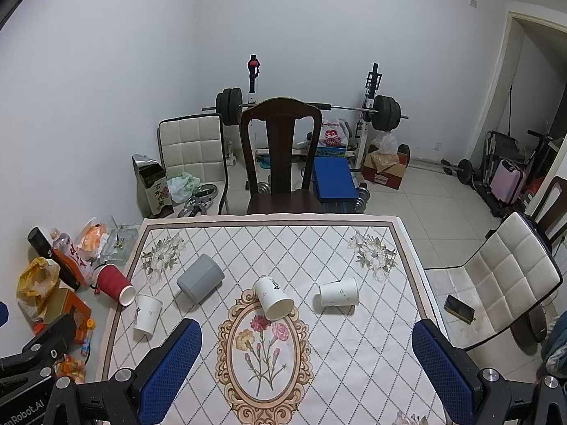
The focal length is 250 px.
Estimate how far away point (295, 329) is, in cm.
57.1
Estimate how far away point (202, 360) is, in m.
0.498
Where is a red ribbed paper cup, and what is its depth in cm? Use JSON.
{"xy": [110, 280], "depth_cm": 52.3}
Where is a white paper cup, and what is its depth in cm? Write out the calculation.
Pixel: (278, 305)
Edge pixels: (265, 276), (283, 316)
Span in pixels = sqrt((283 - 265)**2 + (316 - 276)**2) = 44 px
Real span ~ 10.5 cm
Depth = focal length * real span / span in pixels = 250 * 10.5 / 44 = 59.7 cm
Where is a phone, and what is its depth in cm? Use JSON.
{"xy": [455, 305], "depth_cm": 96.1}
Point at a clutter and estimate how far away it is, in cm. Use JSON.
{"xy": [153, 197], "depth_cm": 107.9}
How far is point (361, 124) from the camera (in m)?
2.076
